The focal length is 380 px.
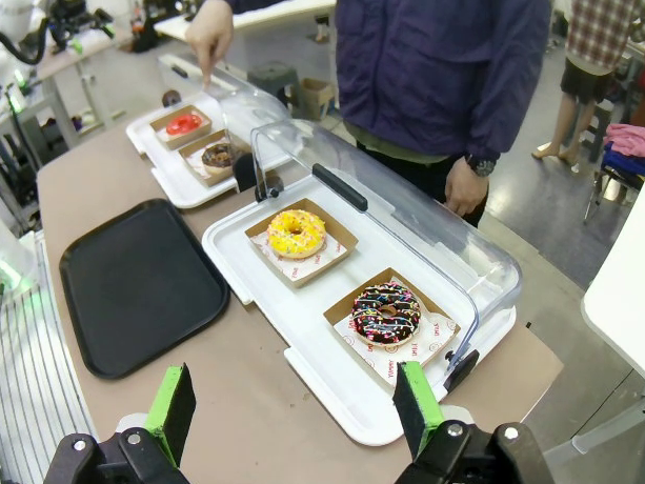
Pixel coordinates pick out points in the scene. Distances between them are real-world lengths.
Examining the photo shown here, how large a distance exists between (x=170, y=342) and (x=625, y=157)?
6.576 ft

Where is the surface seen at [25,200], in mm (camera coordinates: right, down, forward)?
(-1886, -279, 1893)

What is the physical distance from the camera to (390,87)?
2.204 ft

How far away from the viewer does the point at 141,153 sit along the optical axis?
83.4 centimetres

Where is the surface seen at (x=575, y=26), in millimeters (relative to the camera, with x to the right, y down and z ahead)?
(1284, -1103, 1406)

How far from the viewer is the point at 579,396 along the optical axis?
112.7 cm

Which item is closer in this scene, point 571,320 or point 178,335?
point 178,335

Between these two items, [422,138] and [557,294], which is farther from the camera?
[557,294]

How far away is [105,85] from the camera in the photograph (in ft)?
8.808

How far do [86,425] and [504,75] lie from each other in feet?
3.085

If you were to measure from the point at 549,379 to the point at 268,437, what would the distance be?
0.391 meters

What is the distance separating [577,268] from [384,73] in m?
1.466

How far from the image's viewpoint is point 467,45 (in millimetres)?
542

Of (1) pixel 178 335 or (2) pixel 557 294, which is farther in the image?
(2) pixel 557 294

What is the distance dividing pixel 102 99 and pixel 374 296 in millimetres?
2678

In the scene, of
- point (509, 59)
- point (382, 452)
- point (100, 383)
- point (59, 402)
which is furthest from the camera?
point (59, 402)

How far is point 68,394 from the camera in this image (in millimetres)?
586

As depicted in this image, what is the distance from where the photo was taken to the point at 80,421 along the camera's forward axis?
546 millimetres

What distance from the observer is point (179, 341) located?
0.516 metres

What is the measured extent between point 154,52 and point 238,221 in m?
2.994

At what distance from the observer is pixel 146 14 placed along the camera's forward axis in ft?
7.712

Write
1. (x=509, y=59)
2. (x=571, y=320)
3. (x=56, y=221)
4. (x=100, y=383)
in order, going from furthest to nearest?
(x=571, y=320) → (x=56, y=221) → (x=509, y=59) → (x=100, y=383)

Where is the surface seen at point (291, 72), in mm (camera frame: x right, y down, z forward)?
(-216, -1218, 2541)
